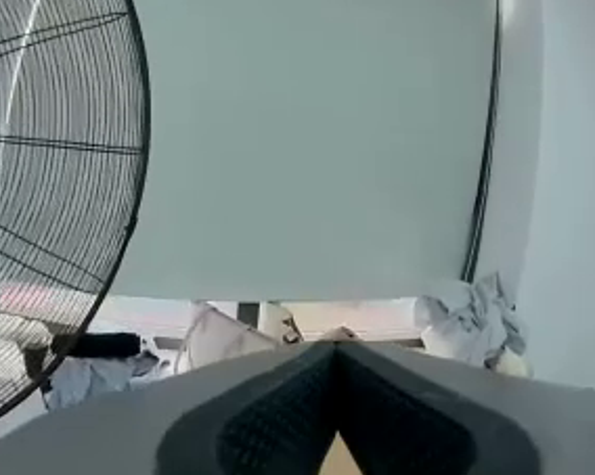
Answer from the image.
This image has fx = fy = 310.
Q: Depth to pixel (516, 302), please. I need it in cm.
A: 102.7cm or so.
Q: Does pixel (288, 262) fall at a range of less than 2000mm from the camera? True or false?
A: true
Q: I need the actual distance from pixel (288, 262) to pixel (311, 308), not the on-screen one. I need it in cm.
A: Looks like 25.1cm.
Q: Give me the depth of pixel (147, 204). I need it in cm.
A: 91.9cm.
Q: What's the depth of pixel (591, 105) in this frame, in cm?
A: 95.8cm, roughly.
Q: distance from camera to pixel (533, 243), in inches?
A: Looks like 38.9in.
